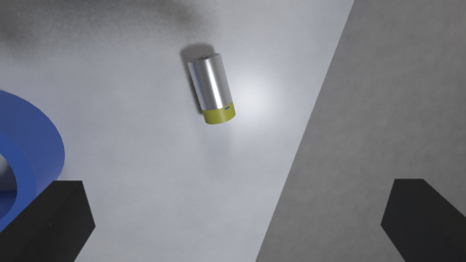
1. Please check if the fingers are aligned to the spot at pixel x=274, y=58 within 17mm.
no
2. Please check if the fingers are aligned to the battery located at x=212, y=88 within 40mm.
yes
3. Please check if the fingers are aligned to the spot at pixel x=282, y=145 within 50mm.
no
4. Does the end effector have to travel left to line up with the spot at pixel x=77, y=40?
yes
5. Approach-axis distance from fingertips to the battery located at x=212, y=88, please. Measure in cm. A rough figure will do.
12cm
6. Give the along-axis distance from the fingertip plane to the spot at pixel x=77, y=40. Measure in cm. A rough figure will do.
13cm
